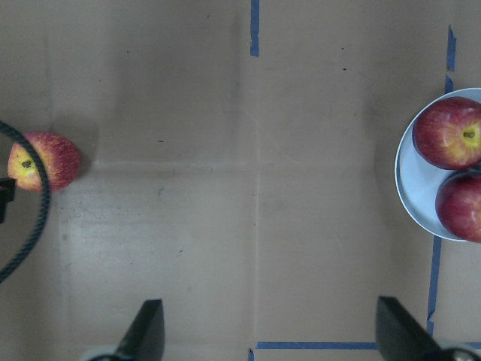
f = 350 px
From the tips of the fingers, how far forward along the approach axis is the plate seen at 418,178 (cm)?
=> ~27.1 cm.
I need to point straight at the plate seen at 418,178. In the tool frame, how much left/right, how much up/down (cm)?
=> 20.0 cm to the right, then 3.4 cm up.
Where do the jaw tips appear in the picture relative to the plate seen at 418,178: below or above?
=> Below.
